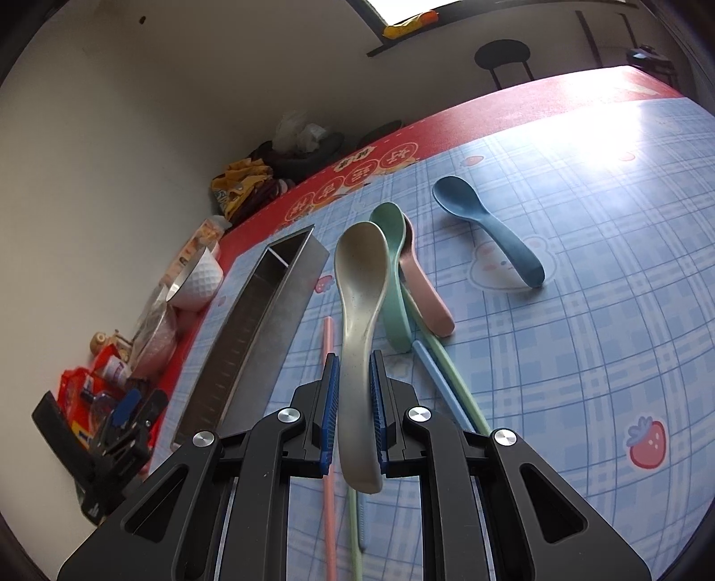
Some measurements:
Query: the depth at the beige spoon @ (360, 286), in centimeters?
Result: approximately 14.9 centimeters
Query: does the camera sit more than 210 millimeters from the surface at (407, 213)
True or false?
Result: true
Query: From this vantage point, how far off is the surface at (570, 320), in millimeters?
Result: approximately 122 millimeters
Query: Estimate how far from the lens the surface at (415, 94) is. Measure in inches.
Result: approximately 36.3 inches
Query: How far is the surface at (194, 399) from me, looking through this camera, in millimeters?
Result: approximately 245 millimeters
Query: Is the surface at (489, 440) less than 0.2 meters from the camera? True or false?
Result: true
